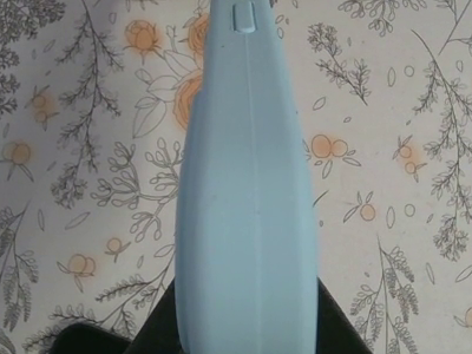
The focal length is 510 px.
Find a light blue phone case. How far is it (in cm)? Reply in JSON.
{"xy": [247, 233], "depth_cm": 6.2}
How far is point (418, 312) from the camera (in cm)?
25.8
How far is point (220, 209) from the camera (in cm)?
6.2
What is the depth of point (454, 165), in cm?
28.0
